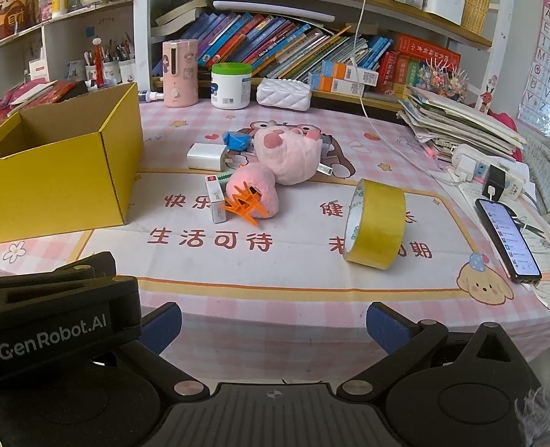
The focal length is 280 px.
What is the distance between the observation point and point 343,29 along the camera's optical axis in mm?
618

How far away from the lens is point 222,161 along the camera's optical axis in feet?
1.317

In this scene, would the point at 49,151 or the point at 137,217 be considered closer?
the point at 49,151

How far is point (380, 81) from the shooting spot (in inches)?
27.50

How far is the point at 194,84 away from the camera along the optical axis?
1.973 feet

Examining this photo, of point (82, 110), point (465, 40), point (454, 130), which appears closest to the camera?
point (82, 110)

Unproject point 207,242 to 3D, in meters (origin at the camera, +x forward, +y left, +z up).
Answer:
(0.298, 0.071, -0.020)

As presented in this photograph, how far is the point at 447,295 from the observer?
271 mm

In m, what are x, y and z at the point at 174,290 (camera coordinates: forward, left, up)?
(0.248, 0.092, -0.061)

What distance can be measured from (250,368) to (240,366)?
11 millimetres

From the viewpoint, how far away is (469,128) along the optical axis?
48.8 cm

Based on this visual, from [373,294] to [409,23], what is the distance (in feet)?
2.992

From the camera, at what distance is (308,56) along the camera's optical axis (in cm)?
66.5

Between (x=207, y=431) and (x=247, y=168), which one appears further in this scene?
(x=247, y=168)

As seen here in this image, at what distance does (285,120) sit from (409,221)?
13.77 inches

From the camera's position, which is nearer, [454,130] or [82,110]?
[82,110]

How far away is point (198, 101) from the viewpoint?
0.654m

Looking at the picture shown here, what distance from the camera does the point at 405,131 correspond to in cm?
64.8

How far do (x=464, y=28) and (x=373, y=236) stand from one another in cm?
71.3

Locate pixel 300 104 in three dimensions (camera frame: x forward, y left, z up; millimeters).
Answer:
(615, -59, 272)

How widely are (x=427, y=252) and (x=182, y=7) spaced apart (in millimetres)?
775

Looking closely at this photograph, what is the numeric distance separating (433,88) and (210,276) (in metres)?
0.763

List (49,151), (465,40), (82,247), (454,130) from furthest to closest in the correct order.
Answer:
(465,40) → (454,130) → (82,247) → (49,151)
